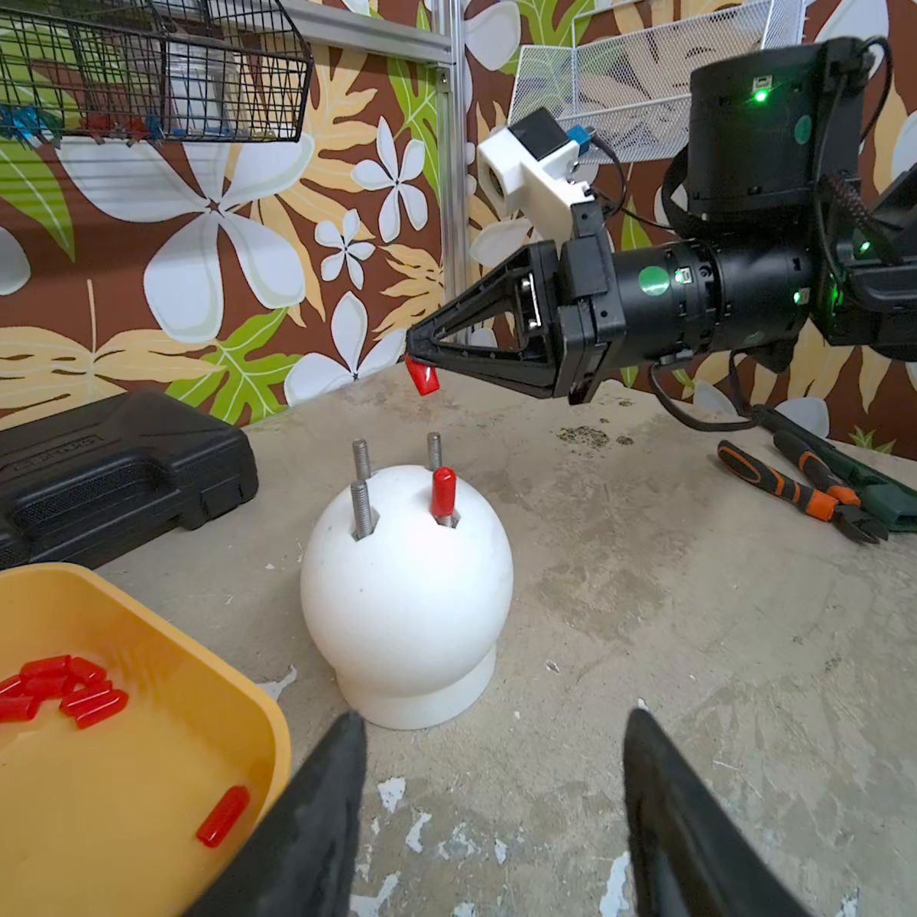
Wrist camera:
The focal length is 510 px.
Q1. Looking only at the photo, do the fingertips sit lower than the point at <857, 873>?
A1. No.

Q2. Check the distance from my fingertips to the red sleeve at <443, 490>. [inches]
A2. The red sleeve at <443, 490> lies roughly 6.5 in from the fingertips.

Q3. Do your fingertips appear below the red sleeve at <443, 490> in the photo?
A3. Yes.

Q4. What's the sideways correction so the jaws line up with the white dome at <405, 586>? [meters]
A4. The left/right displacement of the white dome at <405, 586> relative to the tool tip is 0.045 m left.

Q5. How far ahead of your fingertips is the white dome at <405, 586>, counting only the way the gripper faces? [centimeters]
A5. The remaining forward travel before the fingers are even with the white dome at <405, 586> is 13.3 cm.

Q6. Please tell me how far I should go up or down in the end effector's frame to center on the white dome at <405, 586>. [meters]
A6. In the gripper's own frame, the vertical correction needed to align with the white dome at <405, 586> is 0.081 m down.

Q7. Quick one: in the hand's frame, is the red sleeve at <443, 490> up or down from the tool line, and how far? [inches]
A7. The TCP, moving up or down in the gripper's frame to center on the red sleeve at <443, 490>, needs to go 1.7 in down.

